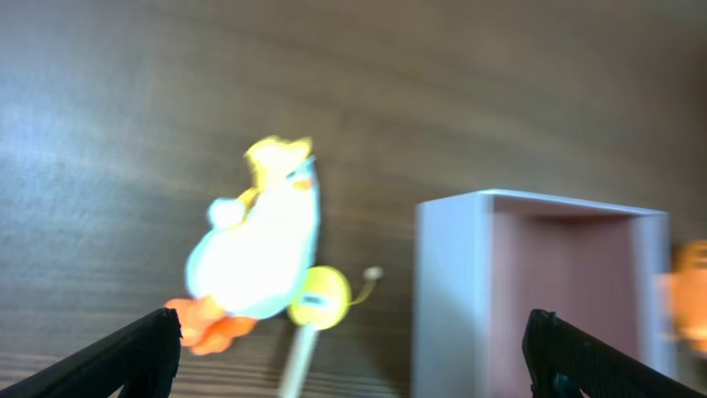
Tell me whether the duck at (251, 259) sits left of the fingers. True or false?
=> True
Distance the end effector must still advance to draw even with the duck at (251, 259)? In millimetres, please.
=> 110 millimetres
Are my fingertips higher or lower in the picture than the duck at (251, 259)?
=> Lower
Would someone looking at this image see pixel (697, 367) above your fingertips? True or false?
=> False
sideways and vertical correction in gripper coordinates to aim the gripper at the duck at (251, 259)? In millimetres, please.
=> Left 63 millimetres, down 57 millimetres
